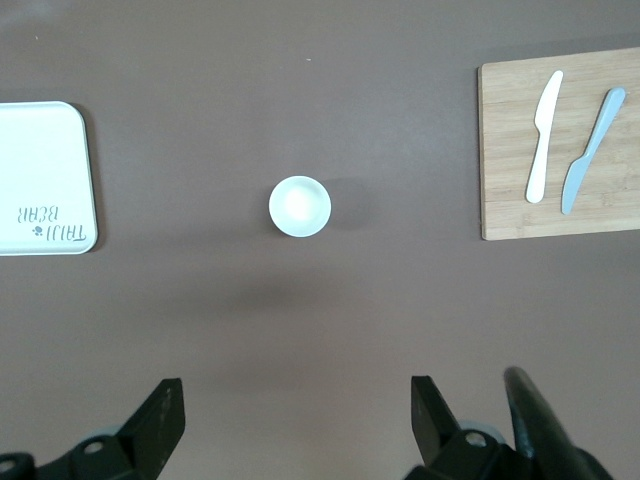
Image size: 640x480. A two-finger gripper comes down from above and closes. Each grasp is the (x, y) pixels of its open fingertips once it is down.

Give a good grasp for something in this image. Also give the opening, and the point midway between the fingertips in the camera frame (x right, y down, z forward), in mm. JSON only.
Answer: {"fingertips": [[281, 178], [323, 231]], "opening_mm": 90, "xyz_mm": [-26, -49, 518]}

